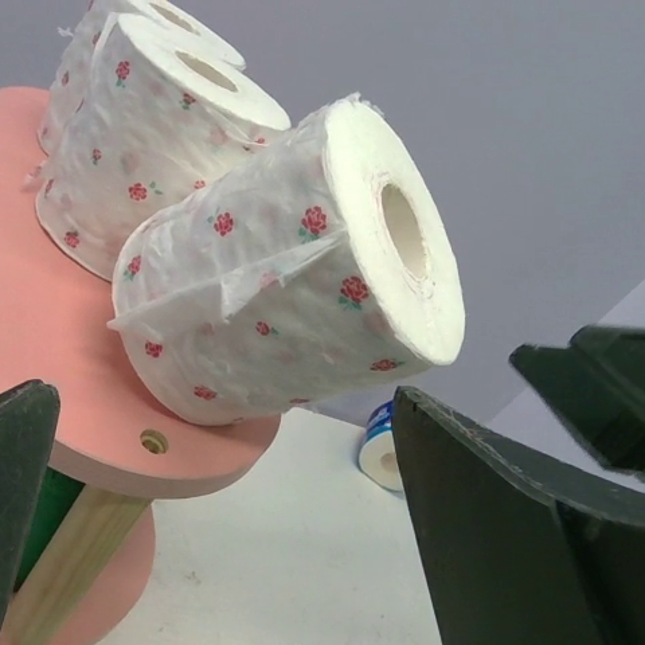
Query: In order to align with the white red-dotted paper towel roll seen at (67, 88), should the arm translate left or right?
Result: Left
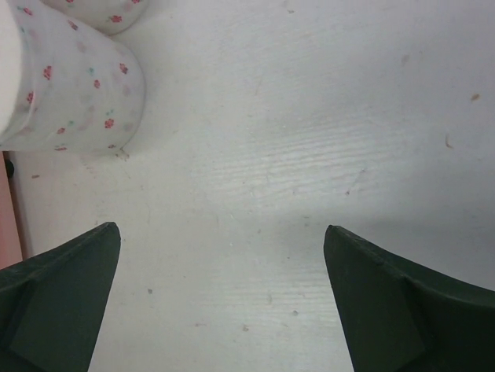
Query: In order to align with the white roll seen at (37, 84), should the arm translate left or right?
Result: Left
